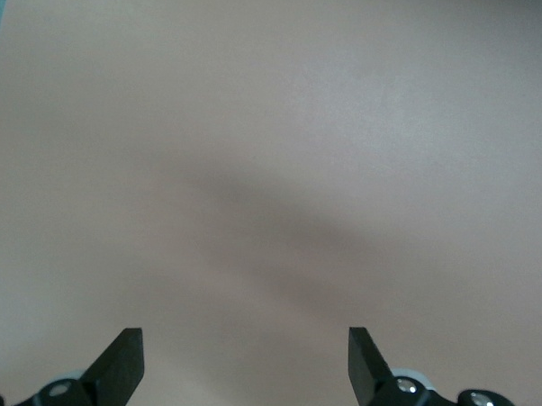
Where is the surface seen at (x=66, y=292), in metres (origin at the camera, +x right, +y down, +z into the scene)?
(-0.348, 0.152, 0.586)

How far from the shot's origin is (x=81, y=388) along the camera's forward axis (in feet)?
0.346

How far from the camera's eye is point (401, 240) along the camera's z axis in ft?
1.553

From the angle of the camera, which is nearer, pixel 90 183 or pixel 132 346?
pixel 132 346

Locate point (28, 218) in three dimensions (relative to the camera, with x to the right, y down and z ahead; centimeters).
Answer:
(-40.9, 2.6, 57.9)

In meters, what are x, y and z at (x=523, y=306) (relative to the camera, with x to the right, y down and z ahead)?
(0.331, 0.136, 0.456)

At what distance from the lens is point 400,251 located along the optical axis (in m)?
0.475

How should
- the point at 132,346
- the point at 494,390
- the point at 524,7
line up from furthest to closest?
the point at 494,390 → the point at 524,7 → the point at 132,346

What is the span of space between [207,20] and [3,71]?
1.149 feet

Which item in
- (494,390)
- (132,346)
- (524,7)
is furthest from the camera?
(494,390)

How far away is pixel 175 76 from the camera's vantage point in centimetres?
50.0

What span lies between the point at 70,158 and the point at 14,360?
394mm

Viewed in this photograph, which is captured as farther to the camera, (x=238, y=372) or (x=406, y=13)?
(x=238, y=372)

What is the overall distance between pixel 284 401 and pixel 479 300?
32.2 centimetres

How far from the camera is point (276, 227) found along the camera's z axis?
503mm

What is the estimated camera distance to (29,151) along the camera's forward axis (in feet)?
1.843

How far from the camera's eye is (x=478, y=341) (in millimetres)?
472

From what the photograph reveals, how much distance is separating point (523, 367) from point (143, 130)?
626 mm

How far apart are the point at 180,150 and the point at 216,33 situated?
171mm

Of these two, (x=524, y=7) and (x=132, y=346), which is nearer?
(x=132, y=346)

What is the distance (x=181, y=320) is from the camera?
1.814 feet

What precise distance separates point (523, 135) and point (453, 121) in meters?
0.083

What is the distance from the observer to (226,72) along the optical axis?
19.13 inches
